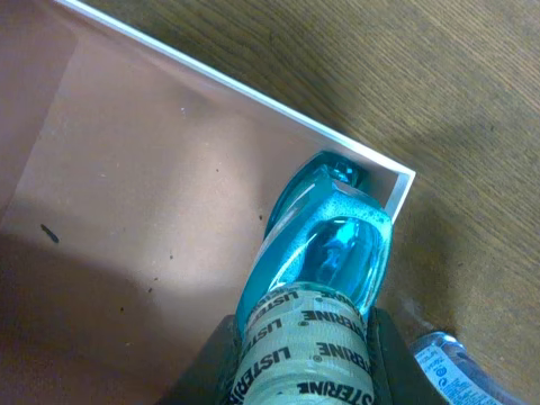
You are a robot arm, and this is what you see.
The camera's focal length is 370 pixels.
Q: What is the depth value of the spot at pixel (8, 167)? Give it in millimetres. Just the number.
A: 226
Q: Which sits further from the lens, the spot at pixel (162, 272) or the spot at pixel (363, 358)?
A: spot at pixel (162, 272)
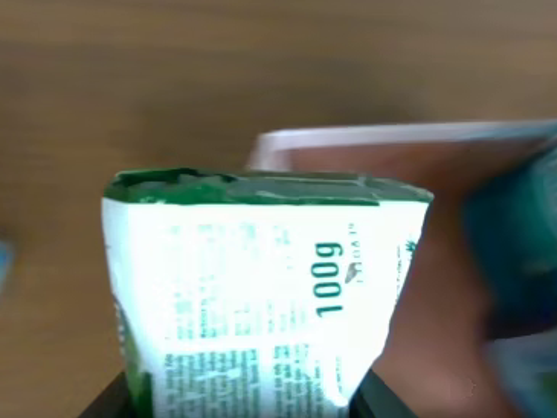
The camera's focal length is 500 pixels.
Q: What is the depth value of the spot at pixel (333, 52)? Give it in millimetres. Just the number.
A: 374
Q: Which sits further from the lens, the spot at pixel (280, 398) or the spot at pixel (440, 269)?
A: spot at pixel (440, 269)
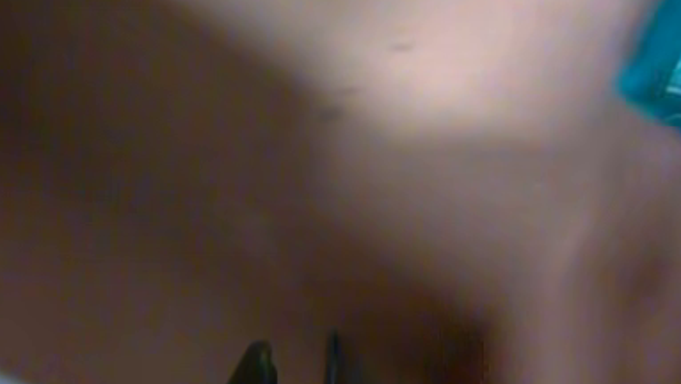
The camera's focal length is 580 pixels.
Q: What is the depth value of the spot at pixel (365, 6)? Give it in millimetres. Just the number.
A: 156
